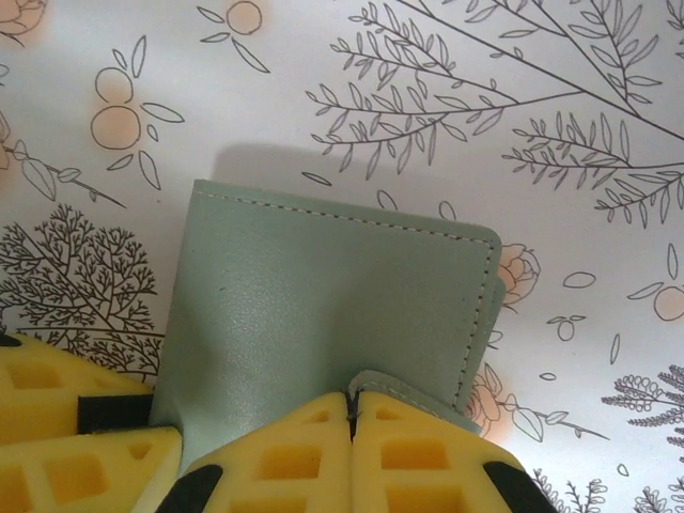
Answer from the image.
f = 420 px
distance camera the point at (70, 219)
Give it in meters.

0.103

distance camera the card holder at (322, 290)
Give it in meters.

0.095

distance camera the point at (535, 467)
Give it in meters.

0.115

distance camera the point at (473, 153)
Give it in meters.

0.102

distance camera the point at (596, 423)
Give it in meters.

0.114

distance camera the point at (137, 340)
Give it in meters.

0.108

